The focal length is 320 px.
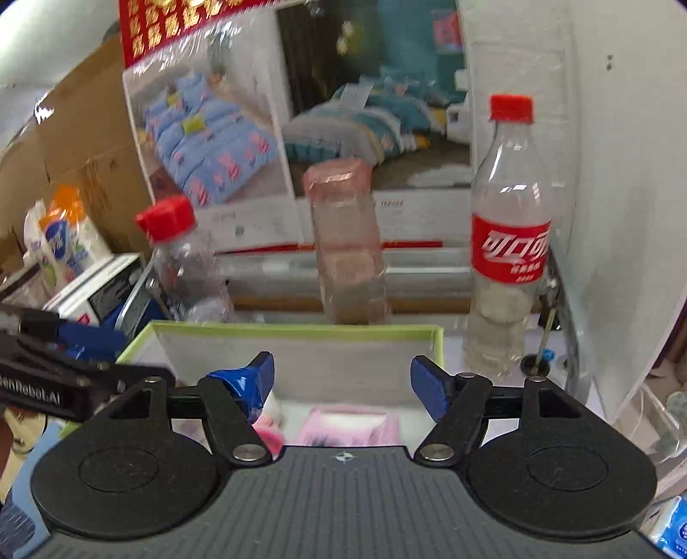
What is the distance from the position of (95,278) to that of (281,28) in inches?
14.24

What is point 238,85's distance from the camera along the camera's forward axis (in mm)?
279

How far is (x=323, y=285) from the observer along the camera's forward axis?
27.1 cm

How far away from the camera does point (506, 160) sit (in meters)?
0.176

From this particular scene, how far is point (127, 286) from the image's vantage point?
0.343 metres

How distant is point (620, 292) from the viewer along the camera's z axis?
197mm

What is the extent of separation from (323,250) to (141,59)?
0.344 m

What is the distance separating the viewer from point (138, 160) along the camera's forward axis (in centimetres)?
35.5

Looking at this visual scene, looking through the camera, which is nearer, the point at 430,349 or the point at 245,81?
the point at 430,349

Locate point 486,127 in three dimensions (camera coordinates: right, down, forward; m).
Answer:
(0.140, -0.152, 0.270)

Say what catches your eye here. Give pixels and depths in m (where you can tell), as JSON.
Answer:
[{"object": "tissue pack", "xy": [348, 424]}, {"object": "box", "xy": [296, 331], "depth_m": 0.240}, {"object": "cola bottle", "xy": [509, 241], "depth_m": 0.186}]

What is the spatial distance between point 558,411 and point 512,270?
0.145 meters

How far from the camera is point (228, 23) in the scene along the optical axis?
0.786 feet

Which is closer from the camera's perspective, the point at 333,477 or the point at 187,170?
the point at 333,477

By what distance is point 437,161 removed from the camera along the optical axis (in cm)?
29.8

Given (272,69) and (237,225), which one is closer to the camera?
(272,69)

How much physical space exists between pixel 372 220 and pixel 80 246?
0.473 meters

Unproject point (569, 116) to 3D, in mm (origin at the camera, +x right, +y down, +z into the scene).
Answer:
(233, -170, 240)
